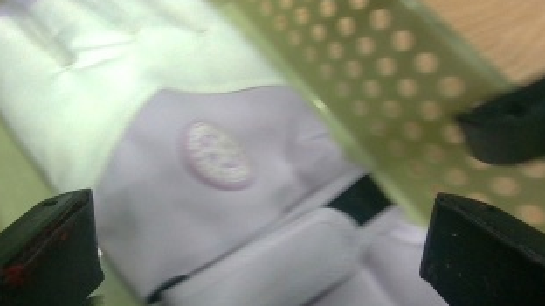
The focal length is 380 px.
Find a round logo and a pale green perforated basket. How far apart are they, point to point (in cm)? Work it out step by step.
Round logo: at (219, 161), depth ≈ 13.5 cm
Pale green perforated basket: at (388, 74), depth ≈ 18.5 cm
Difference across the image ≈ 9.5 cm
Depth difference = 18.5 - 13.5 = 5.0 cm
Distance = √(difference across the image² + depth difference²) = √(9.5² + 5.0²) = 10.7 cm
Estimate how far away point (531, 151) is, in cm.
8.8
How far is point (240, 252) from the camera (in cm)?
12.5
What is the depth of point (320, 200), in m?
0.14
